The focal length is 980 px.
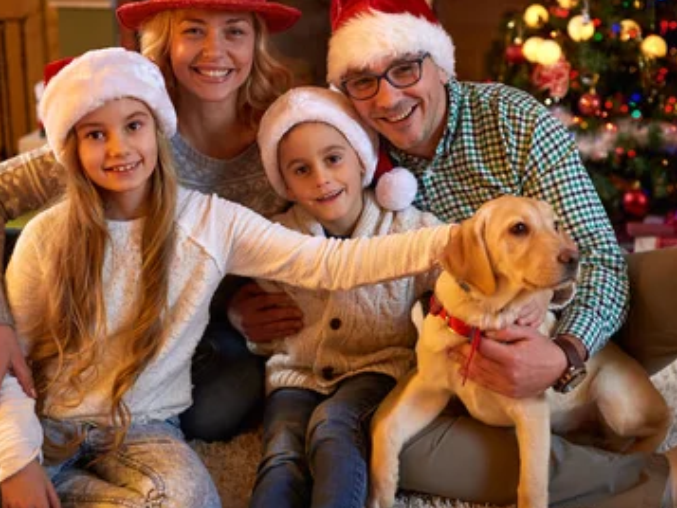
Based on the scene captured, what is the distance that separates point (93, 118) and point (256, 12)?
0.51 meters

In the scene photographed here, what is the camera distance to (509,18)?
3591 millimetres

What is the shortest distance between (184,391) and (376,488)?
384 mm

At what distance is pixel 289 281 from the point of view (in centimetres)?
173

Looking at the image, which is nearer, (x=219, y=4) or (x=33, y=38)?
(x=219, y=4)

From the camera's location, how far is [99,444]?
5.54 feet

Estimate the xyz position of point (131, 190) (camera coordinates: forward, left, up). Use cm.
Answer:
(166, 34, 11)

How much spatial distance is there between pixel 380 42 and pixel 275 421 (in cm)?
71

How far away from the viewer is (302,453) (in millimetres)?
1679

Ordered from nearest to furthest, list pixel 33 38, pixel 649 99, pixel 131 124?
pixel 131 124 → pixel 649 99 → pixel 33 38

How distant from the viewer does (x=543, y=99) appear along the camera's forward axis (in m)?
3.35

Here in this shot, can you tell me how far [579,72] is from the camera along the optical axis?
3.24 m

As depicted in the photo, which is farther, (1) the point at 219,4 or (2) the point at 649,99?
(2) the point at 649,99

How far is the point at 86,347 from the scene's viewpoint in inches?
64.3

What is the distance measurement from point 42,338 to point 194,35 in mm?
636

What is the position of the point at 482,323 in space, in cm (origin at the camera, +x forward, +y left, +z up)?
(156, -23, -11)

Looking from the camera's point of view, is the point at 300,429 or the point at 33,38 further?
the point at 33,38

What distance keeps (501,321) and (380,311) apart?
1.06ft

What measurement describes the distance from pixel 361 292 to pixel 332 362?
0.48 ft

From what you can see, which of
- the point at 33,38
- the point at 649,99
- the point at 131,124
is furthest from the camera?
the point at 33,38

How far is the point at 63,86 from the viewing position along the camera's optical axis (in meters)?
1.59

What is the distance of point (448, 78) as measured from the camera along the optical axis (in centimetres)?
193

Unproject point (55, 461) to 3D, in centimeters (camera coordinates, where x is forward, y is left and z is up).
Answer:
(168, 47, -35)
